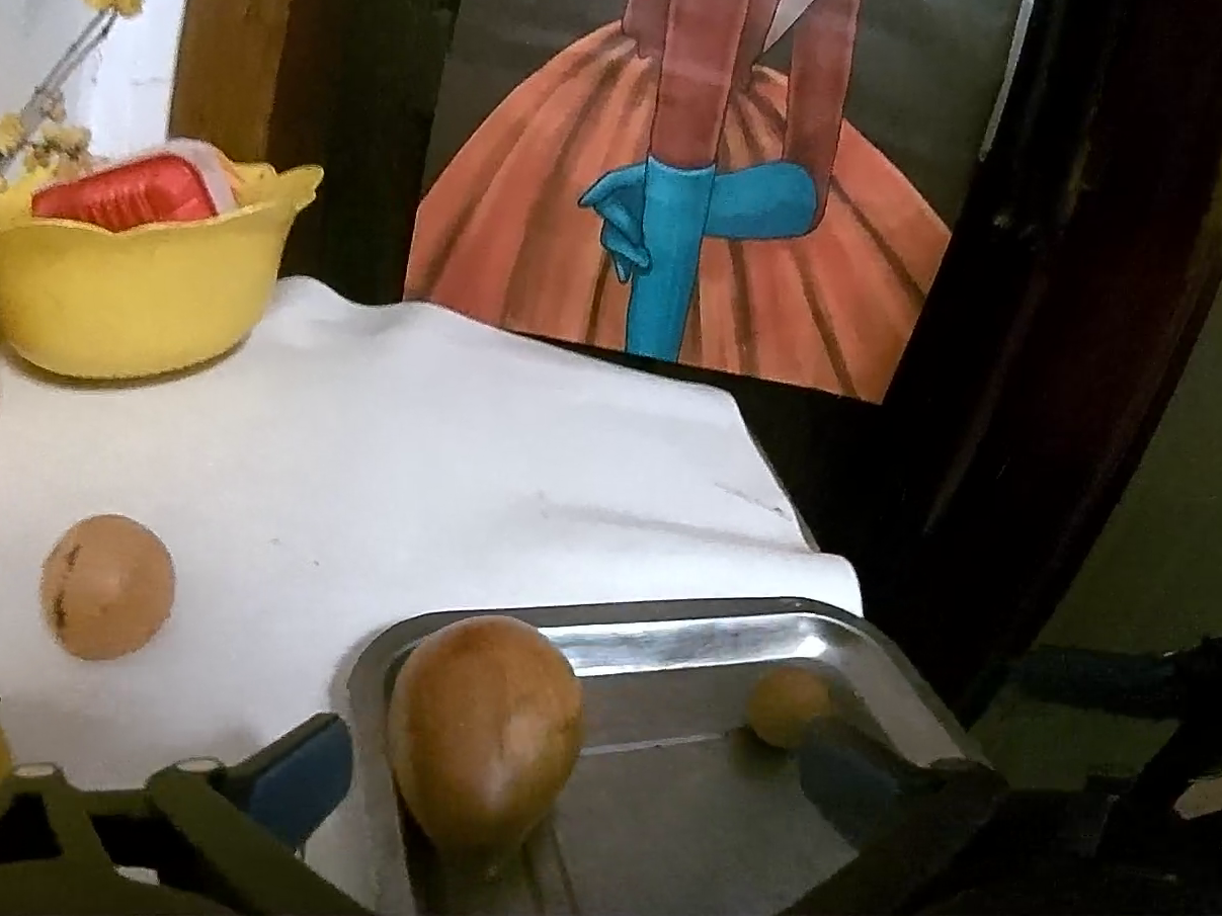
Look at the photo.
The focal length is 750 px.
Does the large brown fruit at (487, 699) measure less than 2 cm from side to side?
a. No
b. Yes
a
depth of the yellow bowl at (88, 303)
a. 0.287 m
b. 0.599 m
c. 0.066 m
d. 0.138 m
a
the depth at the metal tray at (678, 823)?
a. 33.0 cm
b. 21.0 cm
b
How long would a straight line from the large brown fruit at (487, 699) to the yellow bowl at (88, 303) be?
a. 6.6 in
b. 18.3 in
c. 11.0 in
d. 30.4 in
c
